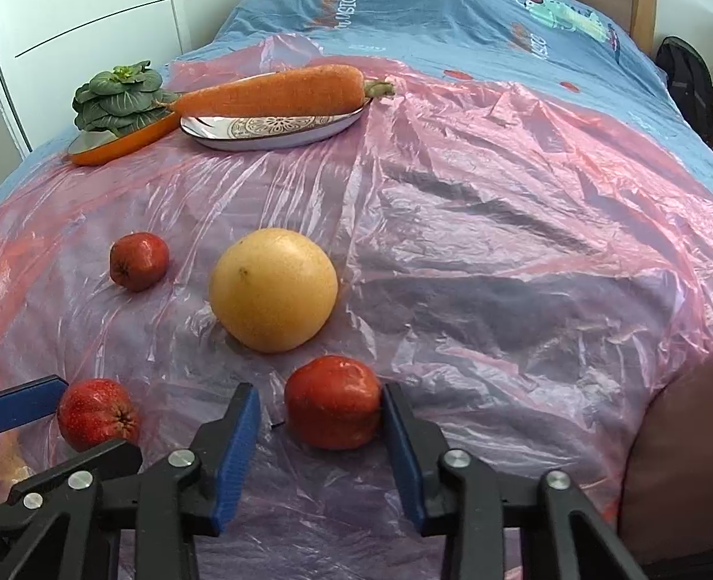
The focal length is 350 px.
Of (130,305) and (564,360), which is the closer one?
(564,360)

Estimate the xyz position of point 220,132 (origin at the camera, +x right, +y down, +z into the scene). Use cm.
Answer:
(-11.5, -14.0, 26.8)

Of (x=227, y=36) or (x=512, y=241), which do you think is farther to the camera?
(x=227, y=36)

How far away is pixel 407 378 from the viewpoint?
12.8 centimetres

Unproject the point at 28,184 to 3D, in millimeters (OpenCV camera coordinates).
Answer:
(-373, -130, 259)

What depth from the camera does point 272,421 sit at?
122 millimetres

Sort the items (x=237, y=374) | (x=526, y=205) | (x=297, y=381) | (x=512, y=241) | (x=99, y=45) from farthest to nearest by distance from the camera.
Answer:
(x=99, y=45) → (x=526, y=205) → (x=512, y=241) → (x=237, y=374) → (x=297, y=381)

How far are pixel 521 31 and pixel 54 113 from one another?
1290 mm

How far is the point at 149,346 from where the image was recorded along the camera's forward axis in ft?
0.453

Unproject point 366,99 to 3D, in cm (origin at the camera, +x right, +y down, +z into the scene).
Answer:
(1.3, -17.4, 28.8)

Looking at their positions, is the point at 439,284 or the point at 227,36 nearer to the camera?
the point at 439,284

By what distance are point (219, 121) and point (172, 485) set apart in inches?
12.18

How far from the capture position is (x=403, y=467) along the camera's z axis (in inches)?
3.36

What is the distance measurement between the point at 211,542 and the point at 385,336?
0.342ft

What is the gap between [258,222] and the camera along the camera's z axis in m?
0.189

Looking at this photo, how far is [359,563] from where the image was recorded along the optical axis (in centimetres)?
8.7

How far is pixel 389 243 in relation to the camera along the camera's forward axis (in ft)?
0.548

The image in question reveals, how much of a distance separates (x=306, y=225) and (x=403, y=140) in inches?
4.49

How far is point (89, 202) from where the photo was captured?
0.215 metres

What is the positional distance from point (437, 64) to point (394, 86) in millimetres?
205

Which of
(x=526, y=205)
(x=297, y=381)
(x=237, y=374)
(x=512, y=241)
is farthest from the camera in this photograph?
(x=526, y=205)

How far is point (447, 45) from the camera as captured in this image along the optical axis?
0.601 m

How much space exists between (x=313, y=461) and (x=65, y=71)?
114.4 cm
